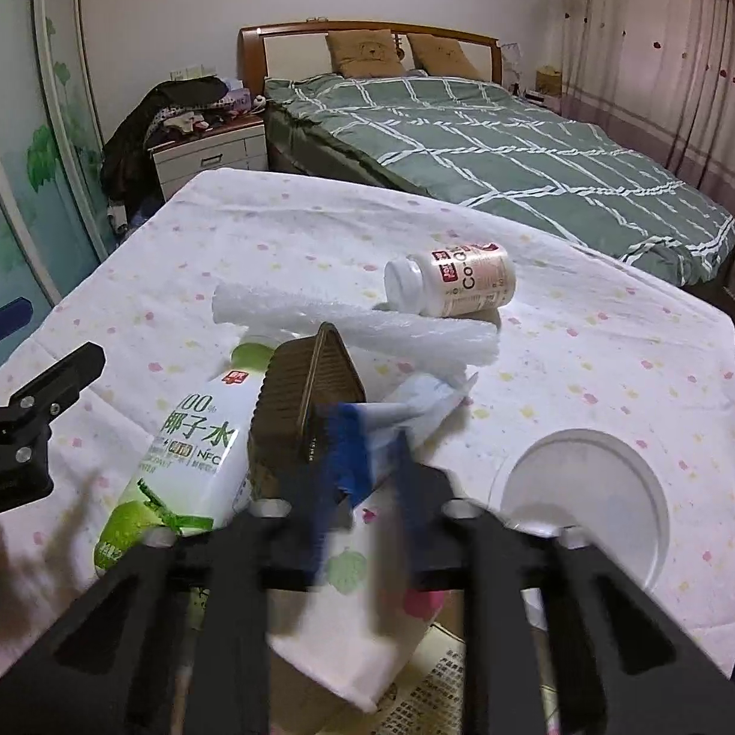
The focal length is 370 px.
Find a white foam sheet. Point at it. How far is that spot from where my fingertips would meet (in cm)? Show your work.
Where the fingertips would meet: pixel (365, 450), depth ≈ 12.9 cm
White foam sheet: pixel (367, 322), depth ≈ 17.1 cm
Forward = object depth − fingertip depth = 17.1 − 12.9 = 4.2 cm
Right of the fingertips ≈ 0.1 cm
Down from the fingertips ≈ -4.9 cm
Straight-line distance = √(forward² + right² + down²) = √(4.2² + 0.1² + (-4.9)²) = 6.5 cm
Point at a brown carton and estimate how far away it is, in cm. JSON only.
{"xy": [307, 388], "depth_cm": 14.0}
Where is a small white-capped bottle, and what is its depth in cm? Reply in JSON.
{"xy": [451, 283], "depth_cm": 22.7}
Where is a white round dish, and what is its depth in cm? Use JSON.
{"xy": [583, 496], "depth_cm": 14.2}
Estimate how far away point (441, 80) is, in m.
1.723
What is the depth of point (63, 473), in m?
0.165
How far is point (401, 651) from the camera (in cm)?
8.0
